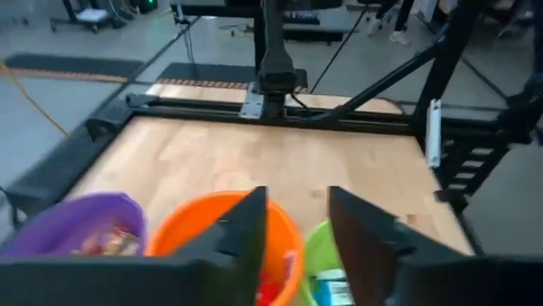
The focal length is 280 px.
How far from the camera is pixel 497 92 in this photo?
2464mm

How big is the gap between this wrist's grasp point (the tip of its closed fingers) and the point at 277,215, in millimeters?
239

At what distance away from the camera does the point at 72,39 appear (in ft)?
11.29

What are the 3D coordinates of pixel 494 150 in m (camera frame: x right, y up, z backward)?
(0.560, 0.014, -0.690)

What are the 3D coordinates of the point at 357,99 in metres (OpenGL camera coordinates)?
(0.202, 0.134, -0.662)

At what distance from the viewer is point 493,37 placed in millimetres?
3698

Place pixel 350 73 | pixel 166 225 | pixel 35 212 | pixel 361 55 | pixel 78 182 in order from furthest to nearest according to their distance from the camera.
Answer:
pixel 361 55 → pixel 350 73 → pixel 78 182 → pixel 35 212 → pixel 166 225

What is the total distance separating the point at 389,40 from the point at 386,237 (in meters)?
4.13

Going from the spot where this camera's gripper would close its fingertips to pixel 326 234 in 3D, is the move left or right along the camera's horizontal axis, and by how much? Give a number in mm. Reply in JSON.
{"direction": "right", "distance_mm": 59}

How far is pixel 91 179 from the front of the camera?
0.55 meters

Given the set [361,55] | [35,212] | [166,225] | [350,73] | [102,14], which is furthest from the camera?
[102,14]

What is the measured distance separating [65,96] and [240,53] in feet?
5.86

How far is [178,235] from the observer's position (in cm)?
34.0

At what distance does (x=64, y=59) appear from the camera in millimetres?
2994

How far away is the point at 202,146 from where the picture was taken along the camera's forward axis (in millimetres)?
644

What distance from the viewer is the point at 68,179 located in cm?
53.2

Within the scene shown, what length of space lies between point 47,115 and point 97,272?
287.3cm

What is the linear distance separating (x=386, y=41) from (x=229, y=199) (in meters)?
3.87

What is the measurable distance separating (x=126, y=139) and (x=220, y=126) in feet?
0.73

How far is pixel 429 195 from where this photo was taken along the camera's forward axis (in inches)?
21.53

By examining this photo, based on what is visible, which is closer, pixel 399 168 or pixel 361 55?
pixel 399 168

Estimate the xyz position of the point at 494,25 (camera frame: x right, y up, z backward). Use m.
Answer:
(3.287, 1.930, -4.053)

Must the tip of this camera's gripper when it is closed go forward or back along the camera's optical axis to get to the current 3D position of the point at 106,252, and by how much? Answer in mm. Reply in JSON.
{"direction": "forward", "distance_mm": 262}

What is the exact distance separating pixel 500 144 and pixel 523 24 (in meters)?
4.32

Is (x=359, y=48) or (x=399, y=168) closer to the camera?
(x=399, y=168)

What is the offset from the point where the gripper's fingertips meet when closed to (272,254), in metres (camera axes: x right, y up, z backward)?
(-0.011, -0.115, -0.262)

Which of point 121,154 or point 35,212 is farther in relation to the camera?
point 121,154
